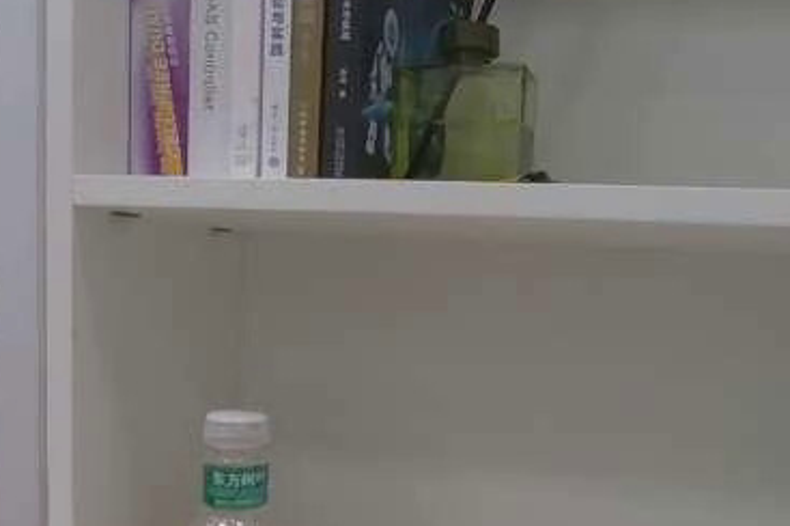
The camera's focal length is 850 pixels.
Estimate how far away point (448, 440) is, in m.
0.717
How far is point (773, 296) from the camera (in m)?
0.642
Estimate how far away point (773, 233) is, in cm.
46.5
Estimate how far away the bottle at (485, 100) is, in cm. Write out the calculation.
Physical size ≈ 9.2 cm
Opposite edges: (397, 97), (535, 102)
Size in the image = √((535 − 397)² + (102 − 97)²) = 138 px
Depth = focal length × physical size / size in the image = 850 × 9.2 / 138 = 56.7 cm
